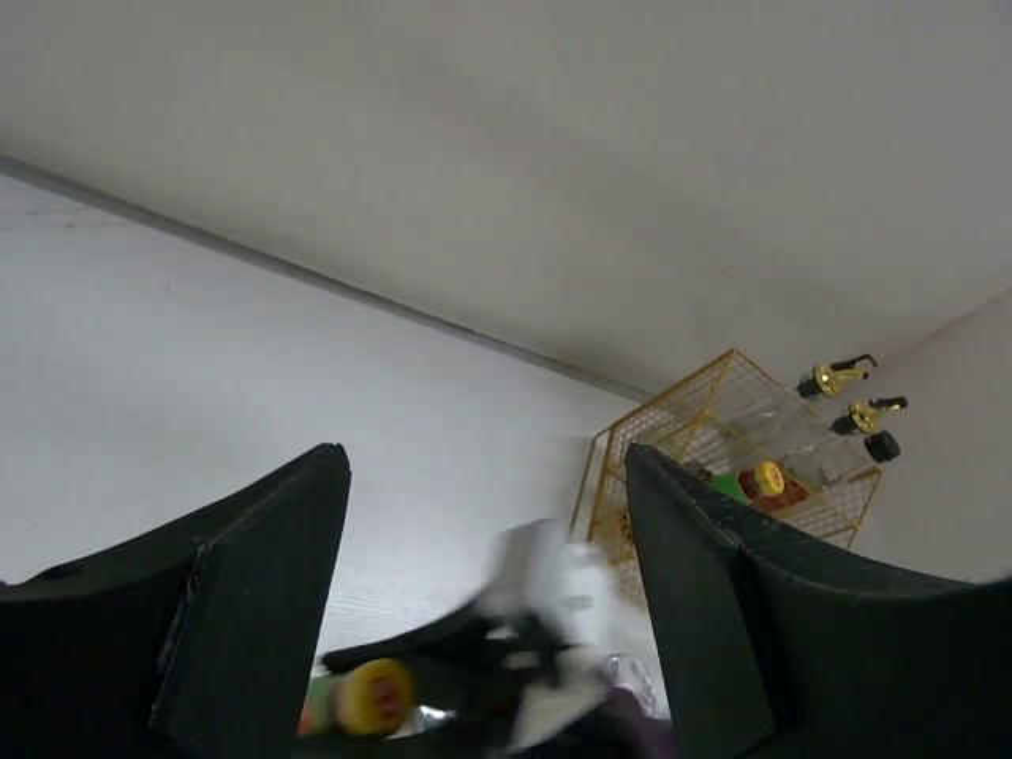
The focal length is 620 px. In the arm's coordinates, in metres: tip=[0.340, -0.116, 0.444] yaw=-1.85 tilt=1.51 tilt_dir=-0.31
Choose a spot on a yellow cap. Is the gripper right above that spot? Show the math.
Yellow cap: at (375, 696)
Going straight down, the gripper lands at: (176, 696)
Error right in the image ≈ 0.050 m
Error up in the image ≈ -0.026 m
Image right, in the arm's axes = (cos(yaw), sin(yaw)) = (cos(-1.85), sin(-1.85)) = (-0.276, -0.961)
Image up, in the arm's axes = (-sin(yaw), cos(yaw)) = (0.961, -0.276)
Move = error right * image right + error up * image up = 0.050 * (-0.276, -0.961) + (-0.026) * (0.961, -0.276) = (-0.039, -0.041) m
Goal = tip + move = (0.340, -0.116) + (-0.039, -0.041) = (0.301, -0.157) m
Distance to move = sqrt((-0.039)^2 + (-0.041)^2) = 0.057 m
Lined up (within 0.02 m)? 0.057 >= 0.02, so no
